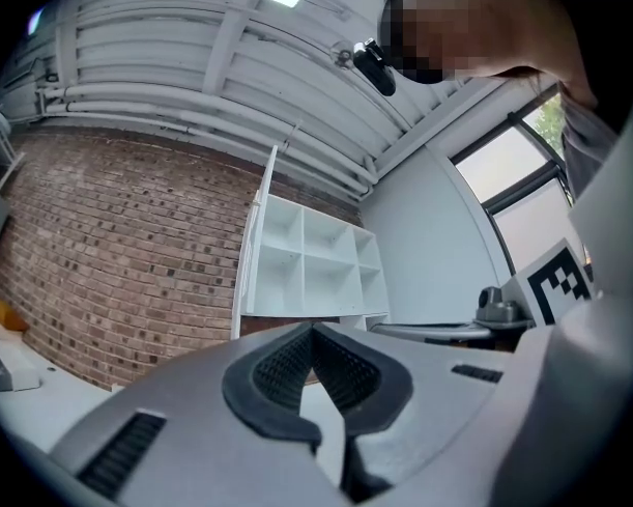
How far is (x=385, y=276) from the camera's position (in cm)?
153.6

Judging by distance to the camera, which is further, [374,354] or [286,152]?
[286,152]

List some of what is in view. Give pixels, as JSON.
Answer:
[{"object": "ribbed white ceiling", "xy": [188, 59]}]

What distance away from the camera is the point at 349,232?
1155 millimetres

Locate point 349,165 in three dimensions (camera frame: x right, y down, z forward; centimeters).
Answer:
(31.5, -82.8, 133.7)

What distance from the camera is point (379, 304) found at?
1111 millimetres

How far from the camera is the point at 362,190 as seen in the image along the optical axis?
163.6 centimetres

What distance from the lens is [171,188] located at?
0.785 meters

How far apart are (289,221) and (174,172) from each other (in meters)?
0.960

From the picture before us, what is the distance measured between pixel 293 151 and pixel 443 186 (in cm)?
137.5

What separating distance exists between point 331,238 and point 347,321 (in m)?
0.675

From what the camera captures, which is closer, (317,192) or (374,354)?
(374,354)

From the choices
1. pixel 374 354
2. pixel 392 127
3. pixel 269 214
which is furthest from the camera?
pixel 392 127

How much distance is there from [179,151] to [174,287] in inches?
43.47

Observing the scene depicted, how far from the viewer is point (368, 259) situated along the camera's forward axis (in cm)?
127.8

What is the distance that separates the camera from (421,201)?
51.68 inches

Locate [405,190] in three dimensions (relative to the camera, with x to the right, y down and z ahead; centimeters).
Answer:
(95.1, -66.8, 147.0)

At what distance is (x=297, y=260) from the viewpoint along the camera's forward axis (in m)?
0.845
